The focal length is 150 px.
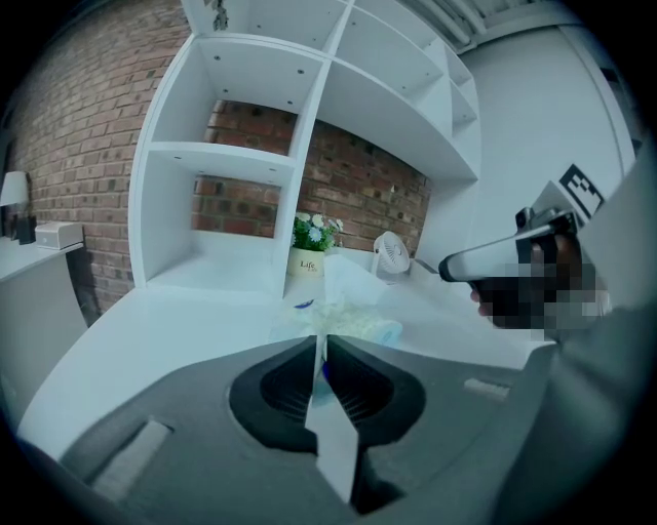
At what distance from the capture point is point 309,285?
1.261ft

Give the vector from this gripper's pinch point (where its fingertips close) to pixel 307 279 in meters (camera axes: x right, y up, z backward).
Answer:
(-0.059, 0.001, -0.307)

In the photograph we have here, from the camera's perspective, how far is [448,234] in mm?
592

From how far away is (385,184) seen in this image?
2.091 feet

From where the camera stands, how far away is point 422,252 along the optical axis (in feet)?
2.346

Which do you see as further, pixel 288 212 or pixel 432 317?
pixel 432 317

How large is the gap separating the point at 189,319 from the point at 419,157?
819 millimetres

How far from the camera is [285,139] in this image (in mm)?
447

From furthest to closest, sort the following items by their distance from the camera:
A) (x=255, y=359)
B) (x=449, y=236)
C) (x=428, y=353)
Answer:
(x=449, y=236) > (x=428, y=353) > (x=255, y=359)

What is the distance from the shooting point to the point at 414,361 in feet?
0.208

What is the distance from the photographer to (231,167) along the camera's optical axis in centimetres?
26.2

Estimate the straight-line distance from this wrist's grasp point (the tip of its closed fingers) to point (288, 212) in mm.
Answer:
203

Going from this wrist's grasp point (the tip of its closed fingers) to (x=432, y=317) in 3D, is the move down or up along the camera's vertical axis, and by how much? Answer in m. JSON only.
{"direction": "down", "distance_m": 0.103}

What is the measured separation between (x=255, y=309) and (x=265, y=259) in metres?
0.235

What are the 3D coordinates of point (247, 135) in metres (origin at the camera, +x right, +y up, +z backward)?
(-0.259, 0.414, -0.399)

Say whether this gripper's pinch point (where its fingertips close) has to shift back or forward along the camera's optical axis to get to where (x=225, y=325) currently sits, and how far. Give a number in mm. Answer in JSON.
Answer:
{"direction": "forward", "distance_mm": 84}

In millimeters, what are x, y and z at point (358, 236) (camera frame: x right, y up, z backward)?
(144, 106, -671)

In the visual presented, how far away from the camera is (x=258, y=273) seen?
366mm

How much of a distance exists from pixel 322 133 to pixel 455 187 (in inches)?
24.51

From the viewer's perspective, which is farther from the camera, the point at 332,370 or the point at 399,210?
the point at 399,210

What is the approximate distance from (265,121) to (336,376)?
0.668m

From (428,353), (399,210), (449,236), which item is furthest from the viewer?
(399,210)

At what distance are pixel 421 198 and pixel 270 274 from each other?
2.782 feet

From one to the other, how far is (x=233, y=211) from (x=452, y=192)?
2.995 feet

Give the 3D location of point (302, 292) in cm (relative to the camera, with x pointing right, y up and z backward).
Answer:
(-5.4, -7.4, -34.3)

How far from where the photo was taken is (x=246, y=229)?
19.64 inches

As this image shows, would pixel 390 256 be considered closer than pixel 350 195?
Yes
